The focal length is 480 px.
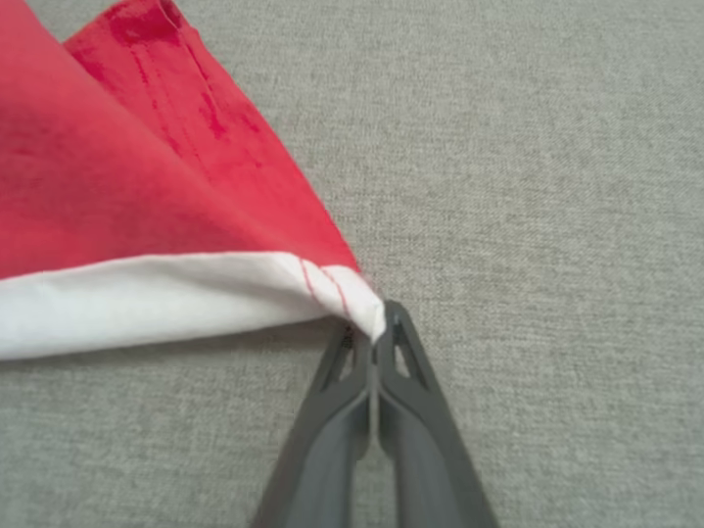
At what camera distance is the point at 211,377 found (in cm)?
10.9

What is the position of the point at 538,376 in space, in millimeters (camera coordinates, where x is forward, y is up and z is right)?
(111, -26, 43)

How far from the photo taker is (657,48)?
0.194 metres

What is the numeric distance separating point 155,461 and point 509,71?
0.552ft

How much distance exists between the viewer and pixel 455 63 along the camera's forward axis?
0.588 feet

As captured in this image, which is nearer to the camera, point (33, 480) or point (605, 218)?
point (33, 480)

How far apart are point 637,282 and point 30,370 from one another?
151 mm

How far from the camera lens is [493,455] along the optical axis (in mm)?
102

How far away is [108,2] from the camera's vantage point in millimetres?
203

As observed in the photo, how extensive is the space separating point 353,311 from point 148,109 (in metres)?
0.099

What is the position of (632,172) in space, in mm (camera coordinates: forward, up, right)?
(149, 28, 87)

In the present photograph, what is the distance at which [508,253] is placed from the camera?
0.129m

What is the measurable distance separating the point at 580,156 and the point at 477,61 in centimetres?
5.6

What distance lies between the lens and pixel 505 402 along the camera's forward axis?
0.108m

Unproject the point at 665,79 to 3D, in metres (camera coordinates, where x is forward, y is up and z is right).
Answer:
(0.179, 0.069, 0.117)

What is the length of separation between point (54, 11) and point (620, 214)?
22.7 cm

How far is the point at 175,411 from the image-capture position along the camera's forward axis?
0.105 meters

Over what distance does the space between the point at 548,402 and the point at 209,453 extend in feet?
0.248

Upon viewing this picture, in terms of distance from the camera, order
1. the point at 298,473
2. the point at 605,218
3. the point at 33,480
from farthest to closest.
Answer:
the point at 605,218, the point at 33,480, the point at 298,473

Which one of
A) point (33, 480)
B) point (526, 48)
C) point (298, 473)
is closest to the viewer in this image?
point (298, 473)

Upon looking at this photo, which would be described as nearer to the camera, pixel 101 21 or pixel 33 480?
pixel 33 480

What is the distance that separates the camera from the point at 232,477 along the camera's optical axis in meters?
0.098

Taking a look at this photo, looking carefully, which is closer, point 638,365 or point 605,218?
point 638,365
